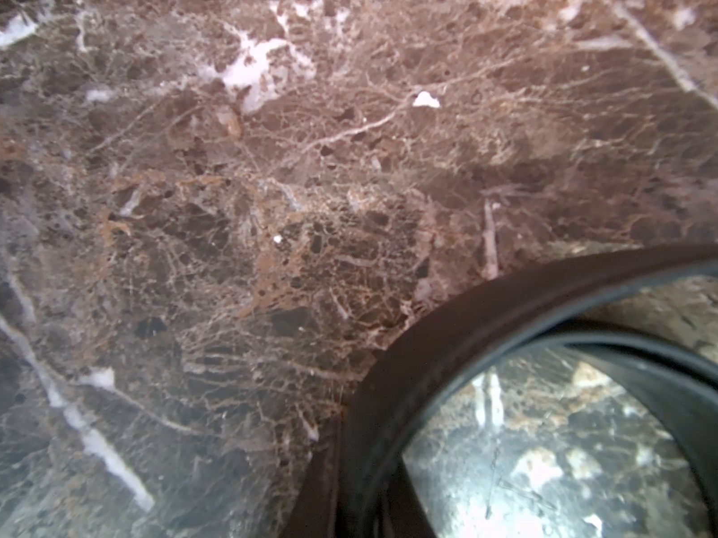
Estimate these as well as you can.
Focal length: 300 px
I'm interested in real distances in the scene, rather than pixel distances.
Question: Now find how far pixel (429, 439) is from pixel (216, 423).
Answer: Around 6.7 centimeters.

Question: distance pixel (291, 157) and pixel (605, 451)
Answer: Roughly 13.5 centimeters.

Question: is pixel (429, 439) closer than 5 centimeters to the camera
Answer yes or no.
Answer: No

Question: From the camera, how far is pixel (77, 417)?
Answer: Approximately 9.4 centimeters.

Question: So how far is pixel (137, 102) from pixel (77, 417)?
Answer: It comes to 9.8 centimeters.

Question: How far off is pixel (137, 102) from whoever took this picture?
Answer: Depth: 10.2 centimeters.

